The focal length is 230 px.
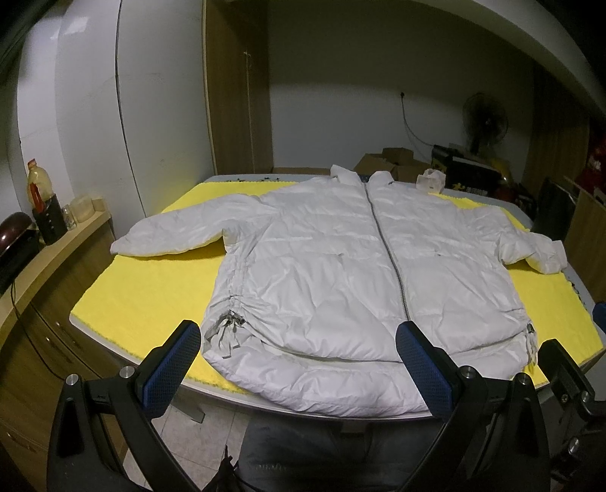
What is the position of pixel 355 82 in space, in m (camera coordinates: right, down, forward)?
(0.471, -1.445, 1.534)

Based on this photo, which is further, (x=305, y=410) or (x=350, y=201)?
(x=350, y=201)

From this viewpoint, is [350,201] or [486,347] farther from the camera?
[350,201]

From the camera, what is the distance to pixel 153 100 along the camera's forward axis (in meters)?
0.511

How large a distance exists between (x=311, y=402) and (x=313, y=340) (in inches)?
3.08

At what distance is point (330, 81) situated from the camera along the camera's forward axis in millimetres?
1576

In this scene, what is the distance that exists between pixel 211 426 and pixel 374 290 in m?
0.829

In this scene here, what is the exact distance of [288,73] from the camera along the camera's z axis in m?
1.588

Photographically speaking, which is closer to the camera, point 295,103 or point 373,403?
point 373,403

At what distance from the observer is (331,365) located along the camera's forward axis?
0.790ft

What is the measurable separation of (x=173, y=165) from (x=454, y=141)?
2164 mm

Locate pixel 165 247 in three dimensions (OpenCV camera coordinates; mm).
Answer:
(-286, -14, 443)

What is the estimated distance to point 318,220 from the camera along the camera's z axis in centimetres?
48.5

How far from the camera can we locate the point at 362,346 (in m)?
0.248

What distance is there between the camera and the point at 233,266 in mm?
396

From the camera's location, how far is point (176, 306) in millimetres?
350

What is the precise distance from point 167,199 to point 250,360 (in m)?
0.716
